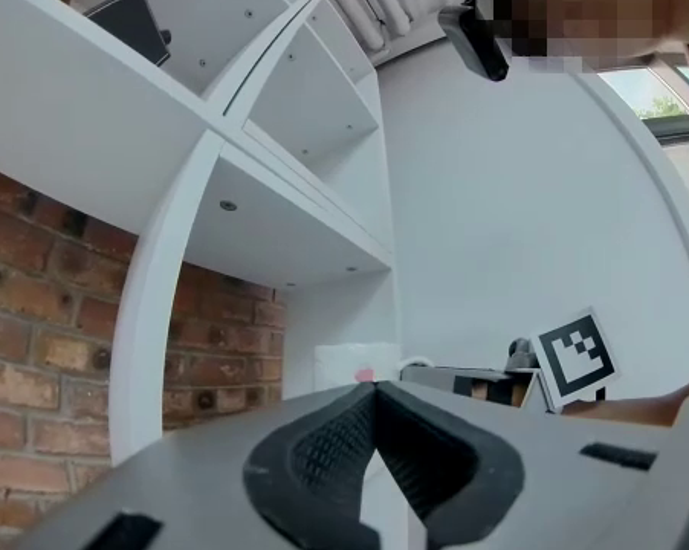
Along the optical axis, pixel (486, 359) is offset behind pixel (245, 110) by 0.373 m.
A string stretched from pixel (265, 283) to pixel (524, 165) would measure 0.845 m.
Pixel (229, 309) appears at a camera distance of 0.439 m.
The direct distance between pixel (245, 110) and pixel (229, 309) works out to 0.375 m.
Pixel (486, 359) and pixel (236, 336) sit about 0.610 m from each other.
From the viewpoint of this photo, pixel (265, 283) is 0.400 m away.
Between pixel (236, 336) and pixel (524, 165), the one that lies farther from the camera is pixel (524, 165).
